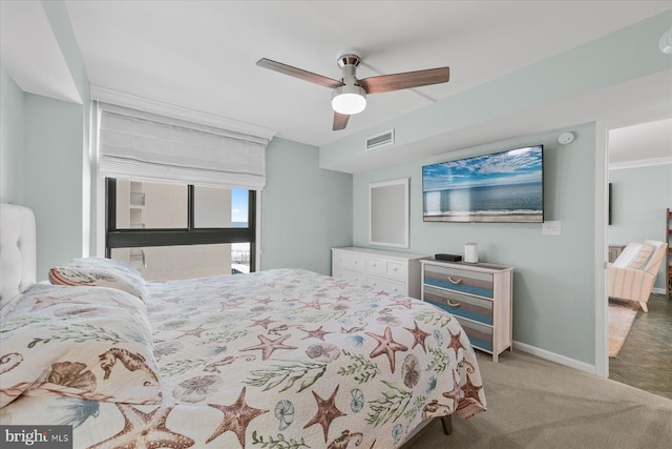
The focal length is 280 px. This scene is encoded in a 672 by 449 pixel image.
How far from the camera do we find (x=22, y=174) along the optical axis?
185 cm

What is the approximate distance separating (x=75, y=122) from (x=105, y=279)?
1347 millimetres

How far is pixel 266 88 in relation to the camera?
2.52 meters

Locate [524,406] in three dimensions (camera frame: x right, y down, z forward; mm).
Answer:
(1297, 1250, 1950)

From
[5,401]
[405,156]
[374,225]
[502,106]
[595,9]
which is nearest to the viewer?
[5,401]

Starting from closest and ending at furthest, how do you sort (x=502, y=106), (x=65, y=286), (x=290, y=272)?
(x=65, y=286) → (x=502, y=106) → (x=290, y=272)

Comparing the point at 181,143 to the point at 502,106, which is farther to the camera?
the point at 181,143

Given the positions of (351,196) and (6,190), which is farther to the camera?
(351,196)

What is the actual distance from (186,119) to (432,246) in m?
3.21

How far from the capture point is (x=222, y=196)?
11.8ft

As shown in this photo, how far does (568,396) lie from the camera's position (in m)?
2.06

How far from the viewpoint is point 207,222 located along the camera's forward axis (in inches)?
137

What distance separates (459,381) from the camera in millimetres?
1521

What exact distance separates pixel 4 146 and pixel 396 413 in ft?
8.08

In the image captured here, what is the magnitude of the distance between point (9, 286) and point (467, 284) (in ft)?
10.4

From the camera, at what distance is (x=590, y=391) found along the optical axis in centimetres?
212

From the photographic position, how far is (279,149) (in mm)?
3879

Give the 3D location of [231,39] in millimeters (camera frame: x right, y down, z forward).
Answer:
(-692, -1224, 1876)

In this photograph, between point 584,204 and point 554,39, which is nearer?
point 554,39

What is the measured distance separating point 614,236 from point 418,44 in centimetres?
601

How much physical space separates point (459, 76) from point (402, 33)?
0.75 metres

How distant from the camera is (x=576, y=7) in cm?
157

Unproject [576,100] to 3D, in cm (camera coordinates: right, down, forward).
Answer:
(169, -87, 198)
